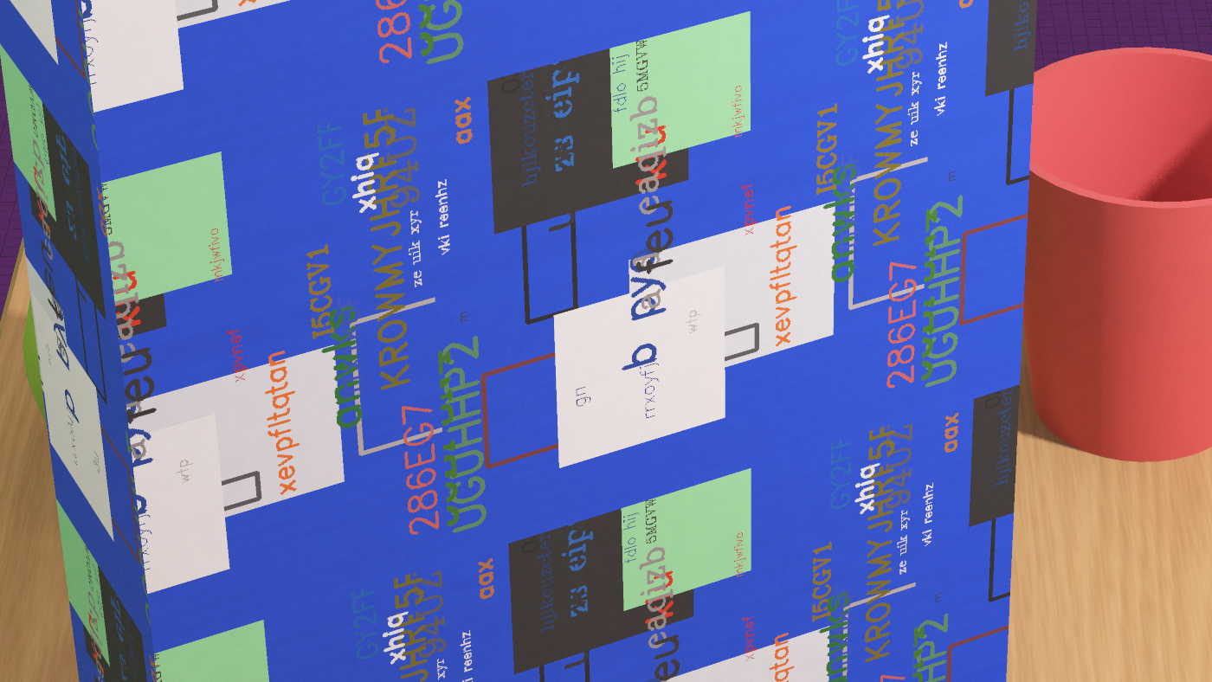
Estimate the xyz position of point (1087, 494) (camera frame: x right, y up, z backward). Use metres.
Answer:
(0.129, -0.041, -1.052)

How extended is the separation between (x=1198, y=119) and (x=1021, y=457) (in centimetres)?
10.4

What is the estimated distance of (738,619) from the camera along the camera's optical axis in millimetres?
810

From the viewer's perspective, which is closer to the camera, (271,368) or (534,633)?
(271,368)

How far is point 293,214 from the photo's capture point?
707 millimetres

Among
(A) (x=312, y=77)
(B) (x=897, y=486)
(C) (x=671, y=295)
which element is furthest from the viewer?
(B) (x=897, y=486)

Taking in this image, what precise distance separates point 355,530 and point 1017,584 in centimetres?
31.2

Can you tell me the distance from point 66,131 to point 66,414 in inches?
3.13

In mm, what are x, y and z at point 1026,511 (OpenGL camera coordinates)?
(112, -45, -1047)

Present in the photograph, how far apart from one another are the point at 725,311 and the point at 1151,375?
0.303 m

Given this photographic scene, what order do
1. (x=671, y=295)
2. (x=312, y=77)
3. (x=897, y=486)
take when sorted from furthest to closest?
(x=897, y=486), (x=671, y=295), (x=312, y=77)

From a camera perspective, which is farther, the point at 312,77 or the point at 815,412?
the point at 815,412

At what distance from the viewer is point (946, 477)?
816mm

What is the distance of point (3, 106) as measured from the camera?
9.331 ft

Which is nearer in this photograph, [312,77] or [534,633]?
[312,77]

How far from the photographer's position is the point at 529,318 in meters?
0.744

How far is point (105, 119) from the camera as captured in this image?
679 millimetres

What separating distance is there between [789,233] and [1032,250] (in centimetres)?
28.7

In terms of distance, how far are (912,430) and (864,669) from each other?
0.060 m

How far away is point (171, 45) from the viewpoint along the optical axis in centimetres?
67.7

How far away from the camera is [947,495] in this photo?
81.8 cm

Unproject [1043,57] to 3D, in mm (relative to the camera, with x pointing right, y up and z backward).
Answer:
(318, 206, -2869)

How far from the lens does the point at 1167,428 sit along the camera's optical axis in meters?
1.056
